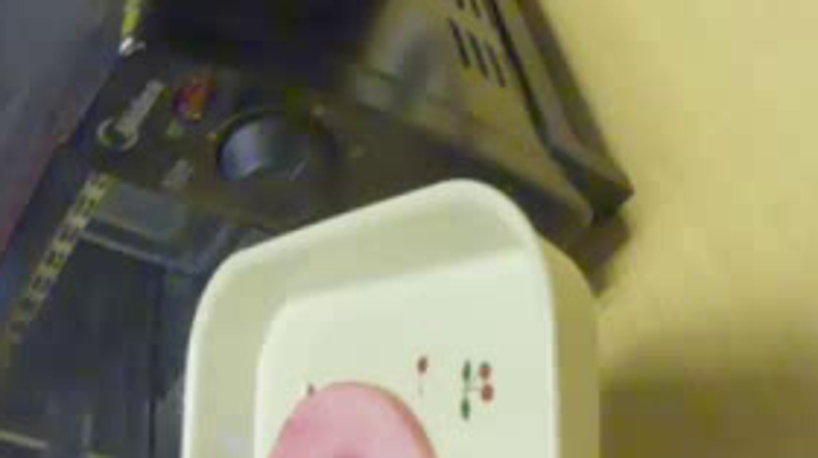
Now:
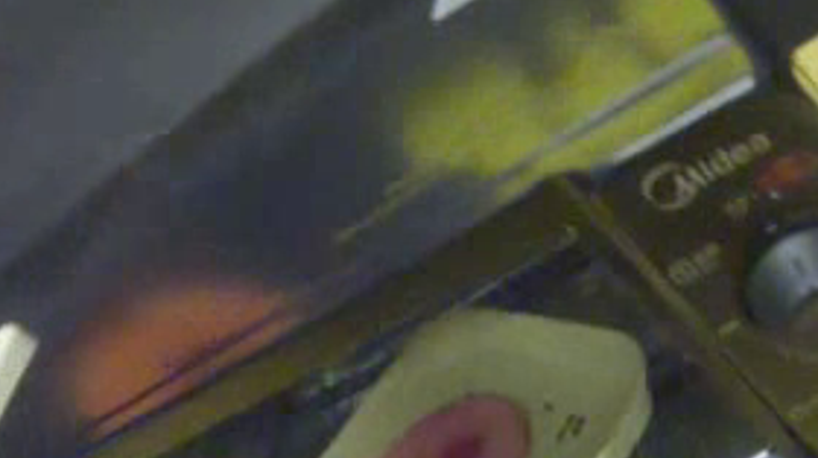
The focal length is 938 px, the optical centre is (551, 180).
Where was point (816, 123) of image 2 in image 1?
[193, 47]
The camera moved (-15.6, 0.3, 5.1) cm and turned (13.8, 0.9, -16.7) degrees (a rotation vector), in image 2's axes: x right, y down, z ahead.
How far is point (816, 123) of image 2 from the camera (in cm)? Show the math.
Same point in image 1: (193, 47)
Lens distortion: too large to triangulate
Estimated depth ~ 20.2 cm
